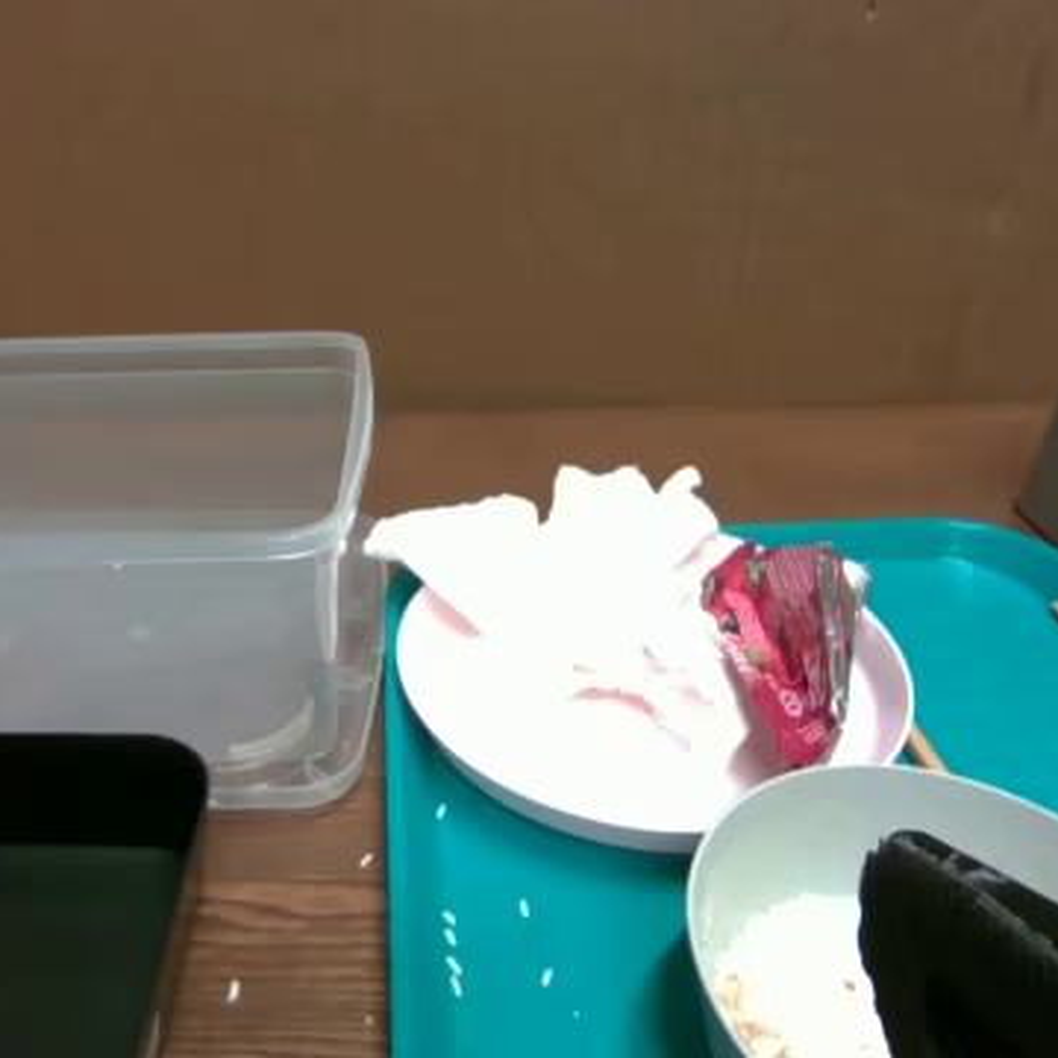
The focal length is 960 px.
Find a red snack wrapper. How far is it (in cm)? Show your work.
Pixel: (783, 601)
Opposite edges: (727, 656), (850, 656)
Span in pixels = 850 - 727 = 123 px
Actual span ≈ 4.5 cm
Distance = focal length * actual span / span in pixels = 960 * 4.5 / 123 = 35.1 cm
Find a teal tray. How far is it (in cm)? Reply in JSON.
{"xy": [574, 968], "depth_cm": 26.7}
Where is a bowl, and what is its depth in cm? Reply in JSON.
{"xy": [792, 841], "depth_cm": 26.8}
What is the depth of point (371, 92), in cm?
52.0
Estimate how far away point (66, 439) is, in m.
0.45
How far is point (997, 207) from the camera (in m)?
0.54
